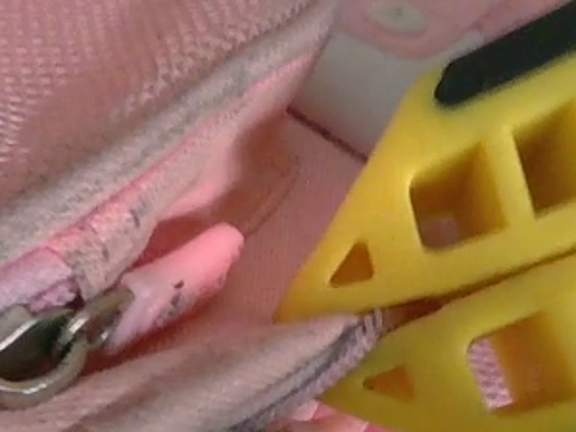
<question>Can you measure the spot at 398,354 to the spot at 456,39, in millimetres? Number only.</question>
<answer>128</answer>
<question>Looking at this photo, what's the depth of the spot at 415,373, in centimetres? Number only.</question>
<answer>8.9</answer>
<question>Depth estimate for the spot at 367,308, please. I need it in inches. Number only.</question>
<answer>3.6</answer>
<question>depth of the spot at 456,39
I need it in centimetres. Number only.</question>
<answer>19.8</answer>
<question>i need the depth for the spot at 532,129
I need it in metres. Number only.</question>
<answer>0.089</answer>
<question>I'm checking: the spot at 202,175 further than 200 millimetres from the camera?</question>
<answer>No.</answer>
